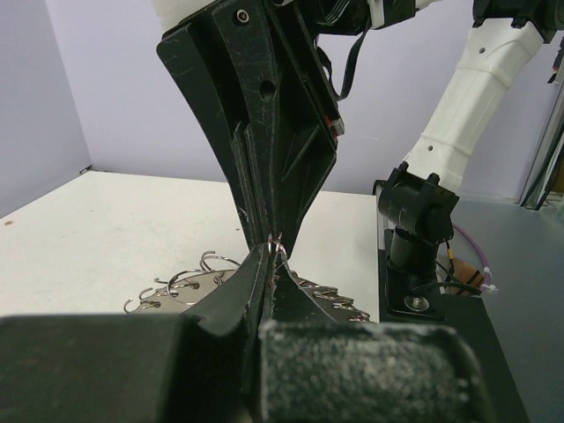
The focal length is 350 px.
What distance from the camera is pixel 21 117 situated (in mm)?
721

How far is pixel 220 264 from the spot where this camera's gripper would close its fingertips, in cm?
39.2

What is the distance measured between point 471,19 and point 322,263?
0.497 meters

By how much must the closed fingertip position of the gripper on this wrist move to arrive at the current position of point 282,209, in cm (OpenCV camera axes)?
(0.6, -2.0, 3.1)

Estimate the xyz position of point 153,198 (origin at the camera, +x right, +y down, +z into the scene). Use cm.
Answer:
(-26.6, -3.5, 72.9)

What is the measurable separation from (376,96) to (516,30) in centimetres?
34.1

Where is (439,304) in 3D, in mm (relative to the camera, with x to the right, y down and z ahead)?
(204, 114, 441)

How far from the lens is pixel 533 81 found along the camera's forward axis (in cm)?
60.3

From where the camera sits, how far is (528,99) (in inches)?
24.29

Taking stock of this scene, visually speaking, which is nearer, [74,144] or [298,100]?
[298,100]

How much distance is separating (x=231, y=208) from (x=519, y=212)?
55.7 cm

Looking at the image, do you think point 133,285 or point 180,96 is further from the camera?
point 180,96

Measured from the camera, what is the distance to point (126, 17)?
72.9 cm

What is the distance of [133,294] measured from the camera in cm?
47.2

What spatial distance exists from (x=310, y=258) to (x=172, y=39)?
0.415 meters

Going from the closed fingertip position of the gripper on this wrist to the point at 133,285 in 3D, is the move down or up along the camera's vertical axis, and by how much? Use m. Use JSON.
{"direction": "down", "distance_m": 0.082}

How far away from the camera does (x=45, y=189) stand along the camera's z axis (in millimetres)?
795

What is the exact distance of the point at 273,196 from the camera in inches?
6.69

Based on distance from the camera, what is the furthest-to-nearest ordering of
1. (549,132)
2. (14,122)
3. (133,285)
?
(14,122), (549,132), (133,285)

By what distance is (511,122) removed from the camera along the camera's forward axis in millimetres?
641

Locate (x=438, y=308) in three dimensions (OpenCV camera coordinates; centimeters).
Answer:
(20.0, 11.8, 43.5)

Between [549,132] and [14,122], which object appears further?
[14,122]

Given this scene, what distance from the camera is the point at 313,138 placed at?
18.9cm

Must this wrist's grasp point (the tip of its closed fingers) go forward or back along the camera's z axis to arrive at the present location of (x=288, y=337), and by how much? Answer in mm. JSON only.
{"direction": "back", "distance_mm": 117}

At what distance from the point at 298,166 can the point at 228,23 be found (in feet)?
0.251

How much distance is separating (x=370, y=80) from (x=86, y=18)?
0.628m

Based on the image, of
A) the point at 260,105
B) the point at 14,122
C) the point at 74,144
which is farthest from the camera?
the point at 74,144
